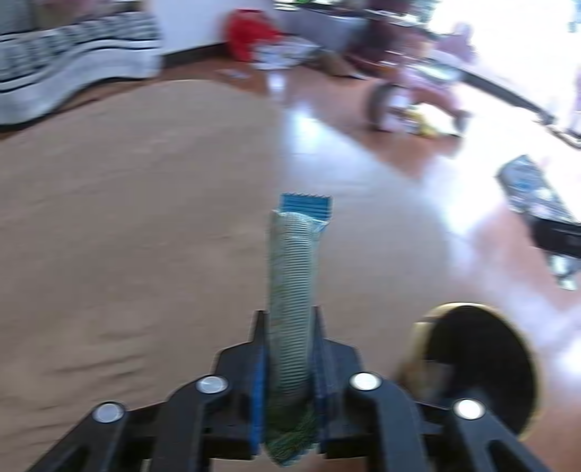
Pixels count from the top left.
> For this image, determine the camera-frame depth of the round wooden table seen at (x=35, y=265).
21.7 cm.
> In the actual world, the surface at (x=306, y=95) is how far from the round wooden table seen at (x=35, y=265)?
164.1 cm.
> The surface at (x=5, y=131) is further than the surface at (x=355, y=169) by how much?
29.2 cm.
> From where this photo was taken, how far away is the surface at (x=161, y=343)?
19.5 cm.
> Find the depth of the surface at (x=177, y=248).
25.2 cm.
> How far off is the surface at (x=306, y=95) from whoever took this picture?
164.4 cm.
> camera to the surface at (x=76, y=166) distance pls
31.2 cm.
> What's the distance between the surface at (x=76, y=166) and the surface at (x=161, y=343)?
24.3 cm.
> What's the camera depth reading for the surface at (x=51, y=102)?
73.0 cm.
